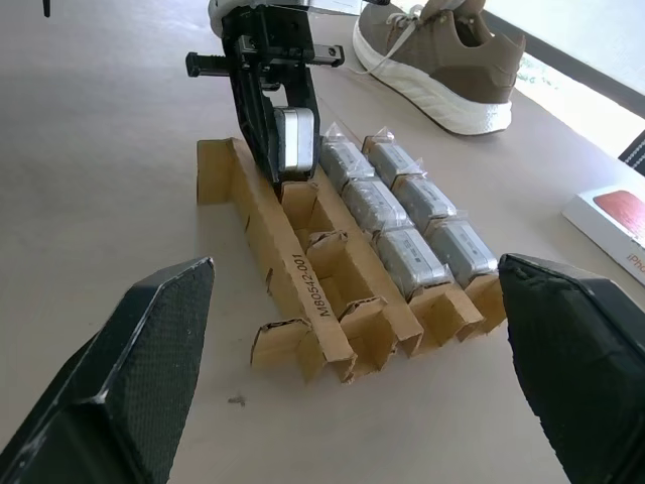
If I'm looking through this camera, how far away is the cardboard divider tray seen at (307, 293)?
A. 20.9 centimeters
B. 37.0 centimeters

A.

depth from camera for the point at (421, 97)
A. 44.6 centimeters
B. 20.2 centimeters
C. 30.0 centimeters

A.

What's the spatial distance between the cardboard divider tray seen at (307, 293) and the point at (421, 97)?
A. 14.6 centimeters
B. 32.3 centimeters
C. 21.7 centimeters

B.

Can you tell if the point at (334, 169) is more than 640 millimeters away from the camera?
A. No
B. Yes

A.

